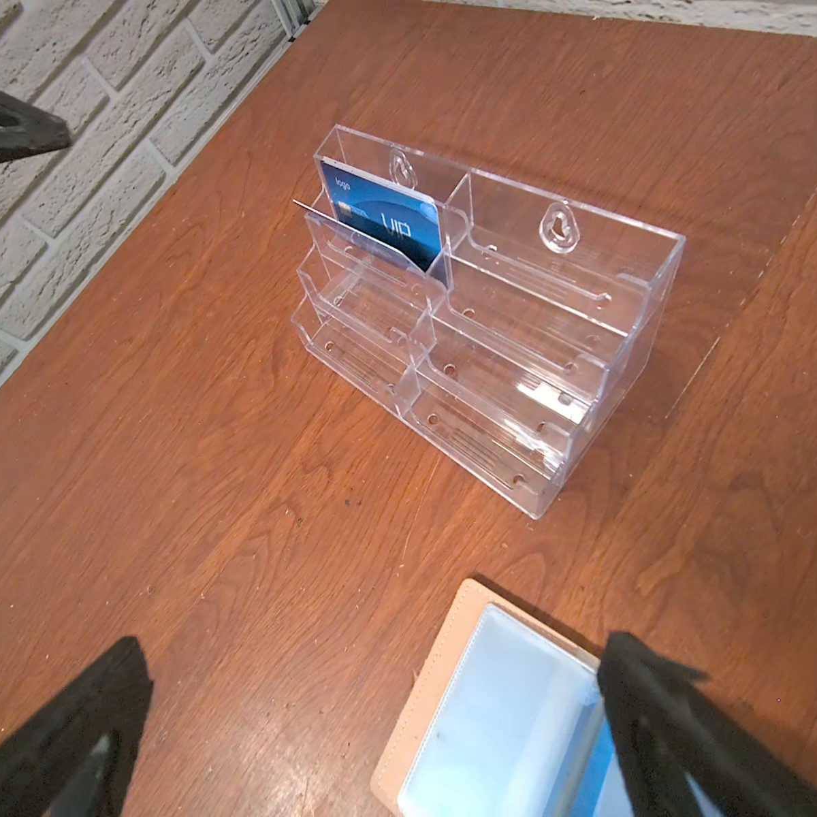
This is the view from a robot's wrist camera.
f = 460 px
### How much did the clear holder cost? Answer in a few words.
Can't tell from the photo.

### What is the depth gap between the gripper fingertips and the spot near x=598, y=762, along the approach direction only? No need to be exact.
42 millimeters.

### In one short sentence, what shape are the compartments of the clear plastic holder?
They are rectangular.

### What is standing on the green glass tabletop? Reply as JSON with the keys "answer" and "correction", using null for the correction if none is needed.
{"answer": "a clear plastic holder with several compartments", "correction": "the tabletop is brown with a wood grain, not green glass"}

### What's the sideways correction so the jaws line up with the spot near x=598, y=762? No need to be exact.
Right: 88 millimeters.

